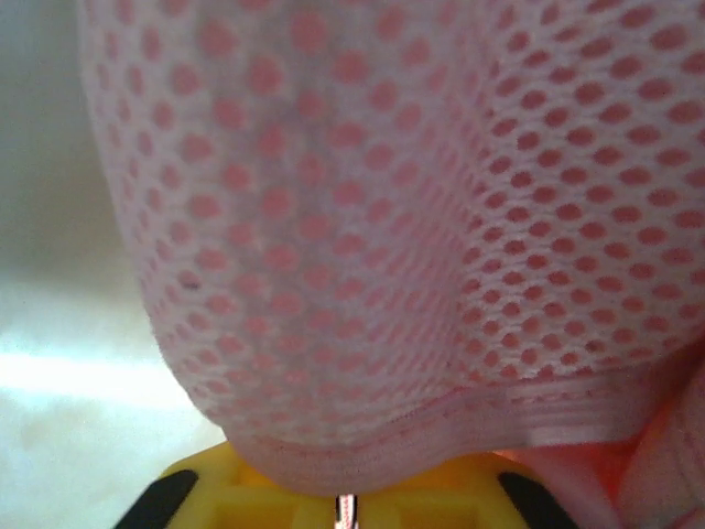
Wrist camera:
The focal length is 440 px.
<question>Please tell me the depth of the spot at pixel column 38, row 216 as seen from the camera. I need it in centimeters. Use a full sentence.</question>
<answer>The z-distance from the camera to the spot at pixel column 38, row 216 is 8.4cm.</answer>
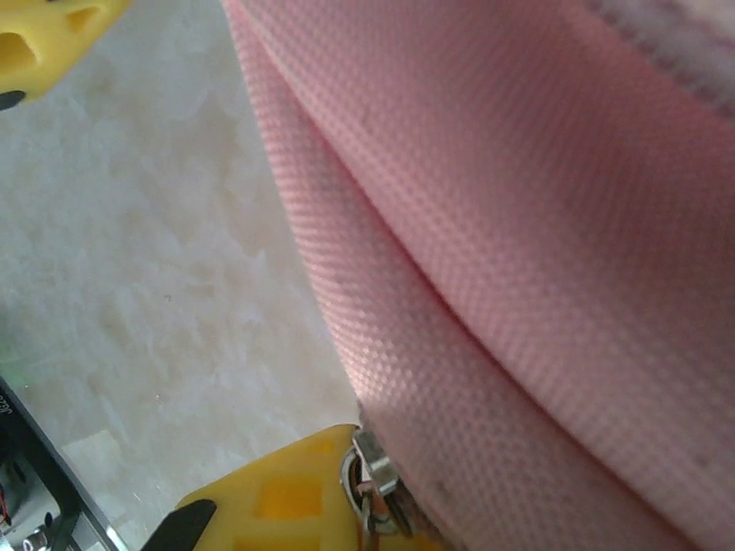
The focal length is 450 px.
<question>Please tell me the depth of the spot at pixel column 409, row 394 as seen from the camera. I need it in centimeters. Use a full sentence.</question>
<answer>The z-distance from the camera to the spot at pixel column 409, row 394 is 6.2cm.</answer>
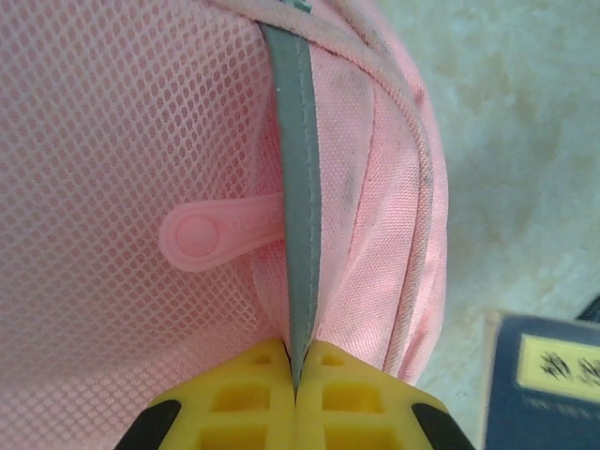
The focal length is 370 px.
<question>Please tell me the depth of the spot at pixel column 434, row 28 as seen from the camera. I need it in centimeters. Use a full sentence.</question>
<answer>The z-distance from the camera to the spot at pixel column 434, row 28 is 29.7cm.</answer>
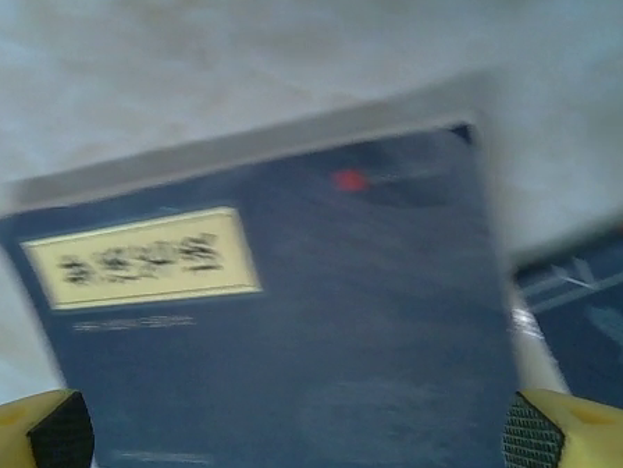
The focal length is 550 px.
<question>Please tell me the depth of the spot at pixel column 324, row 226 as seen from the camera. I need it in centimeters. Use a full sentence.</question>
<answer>The z-distance from the camera to the spot at pixel column 324, row 226 is 16.5cm.</answer>
